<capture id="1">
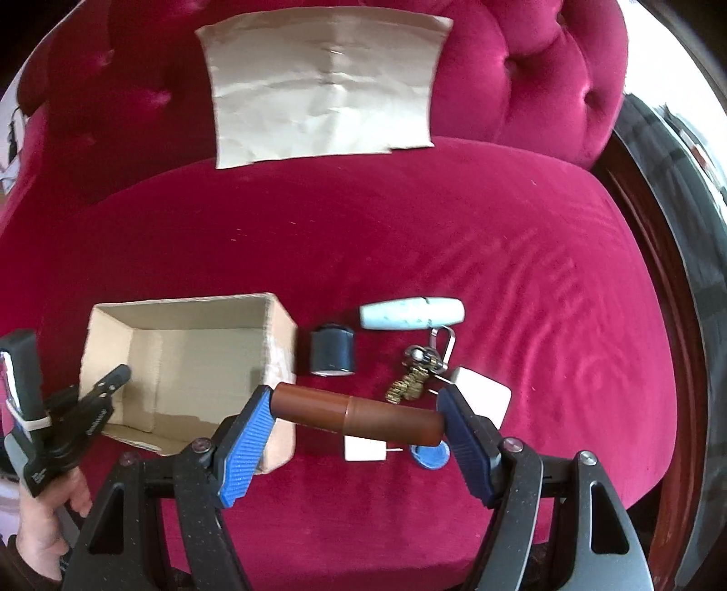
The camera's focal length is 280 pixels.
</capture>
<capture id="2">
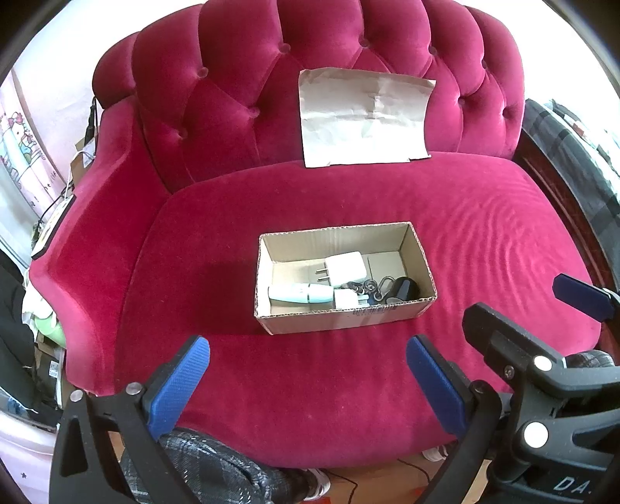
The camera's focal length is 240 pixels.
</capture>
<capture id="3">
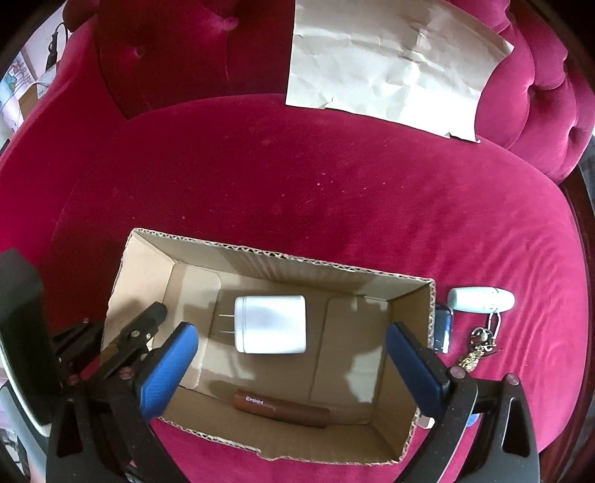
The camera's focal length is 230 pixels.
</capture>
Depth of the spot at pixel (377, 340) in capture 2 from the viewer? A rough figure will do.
31 cm

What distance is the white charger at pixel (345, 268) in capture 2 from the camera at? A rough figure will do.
36 cm

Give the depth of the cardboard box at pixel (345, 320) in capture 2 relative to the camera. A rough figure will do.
29 cm

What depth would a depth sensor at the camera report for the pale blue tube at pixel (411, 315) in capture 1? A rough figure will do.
22 cm

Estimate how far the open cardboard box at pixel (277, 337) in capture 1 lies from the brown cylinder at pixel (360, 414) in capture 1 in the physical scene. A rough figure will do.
9 cm

